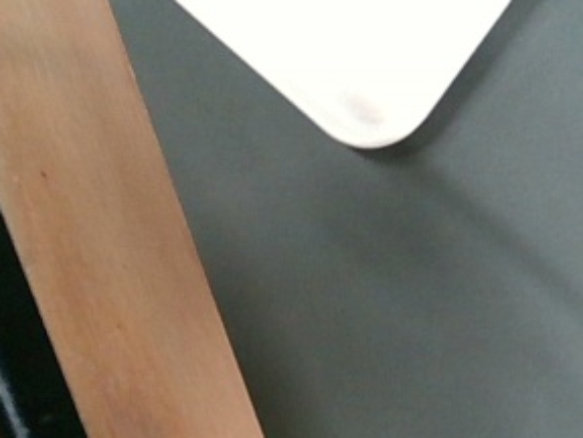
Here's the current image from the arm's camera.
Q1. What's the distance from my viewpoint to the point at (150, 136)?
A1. 237 mm

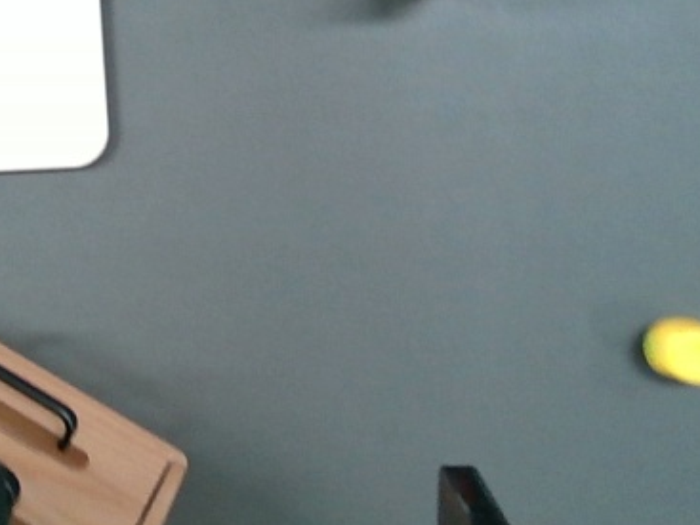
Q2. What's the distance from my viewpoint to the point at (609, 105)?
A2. 704 mm

